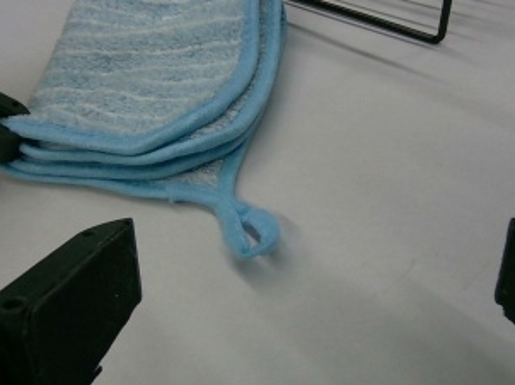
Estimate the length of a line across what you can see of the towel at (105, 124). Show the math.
Physical span ≈ 12.8 cm
Endpoints: (2, 122), (254, 129)
Apparent span = √((254 - 2)² + (129 - 122)²) = 252 px
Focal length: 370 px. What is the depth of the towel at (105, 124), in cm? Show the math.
Distance from the camera = focal length × physical span / apparent span = 370 × 12.8 / 252 = 18.8 cm
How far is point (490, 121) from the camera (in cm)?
16.7
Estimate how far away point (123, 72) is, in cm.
20.4
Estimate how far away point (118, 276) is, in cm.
8.0
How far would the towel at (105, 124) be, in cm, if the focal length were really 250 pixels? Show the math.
Distance from the camera = focal length × physical span / apparent span = 250 × 12.8 / 252 = 12.7 cm
